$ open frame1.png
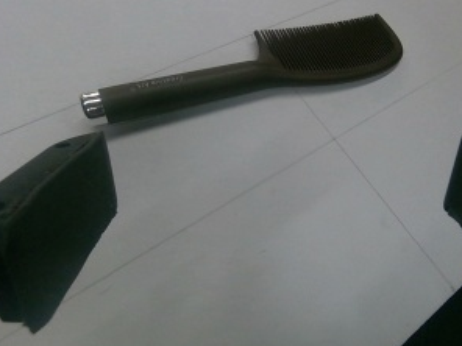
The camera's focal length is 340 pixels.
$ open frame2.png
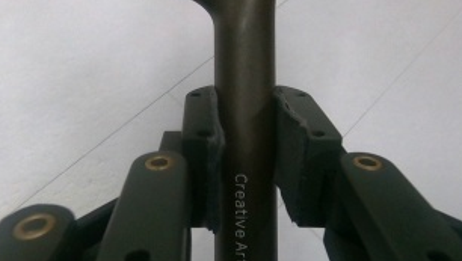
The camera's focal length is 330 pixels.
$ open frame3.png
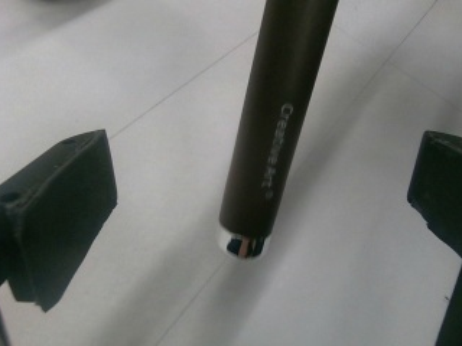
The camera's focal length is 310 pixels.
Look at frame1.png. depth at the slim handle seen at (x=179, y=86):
18.8 cm
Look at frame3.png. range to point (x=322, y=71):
23.7 cm
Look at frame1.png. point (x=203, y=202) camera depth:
18.0 cm
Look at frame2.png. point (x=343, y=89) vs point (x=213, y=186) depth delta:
12.6 cm
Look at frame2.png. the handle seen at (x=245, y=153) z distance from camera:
9.7 cm
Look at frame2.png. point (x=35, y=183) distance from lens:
16.6 cm
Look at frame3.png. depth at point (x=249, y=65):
22.6 cm
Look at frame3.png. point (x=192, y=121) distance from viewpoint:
19.4 cm
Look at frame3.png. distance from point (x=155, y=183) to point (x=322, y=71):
15.4 cm
